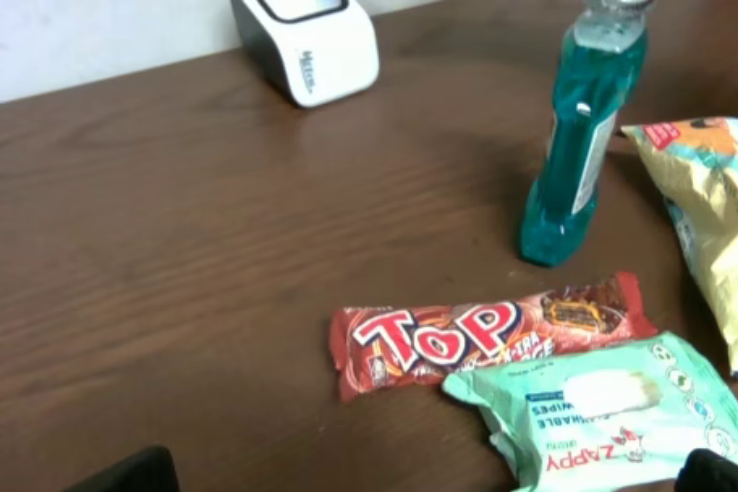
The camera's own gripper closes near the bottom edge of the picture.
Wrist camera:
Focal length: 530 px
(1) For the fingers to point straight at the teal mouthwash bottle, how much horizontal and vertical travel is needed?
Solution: Right 8.1 centimeters, up 7.0 centimeters
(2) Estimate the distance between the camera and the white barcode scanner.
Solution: 41.4 centimeters
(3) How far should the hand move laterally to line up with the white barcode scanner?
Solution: Left 8.9 centimeters
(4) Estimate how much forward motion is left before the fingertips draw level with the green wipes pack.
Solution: 10.3 centimeters
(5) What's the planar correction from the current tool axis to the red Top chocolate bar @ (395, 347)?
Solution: Left 1.3 centimeters, down 6.5 centimeters
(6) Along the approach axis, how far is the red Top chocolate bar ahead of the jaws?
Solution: 14.8 centimeters
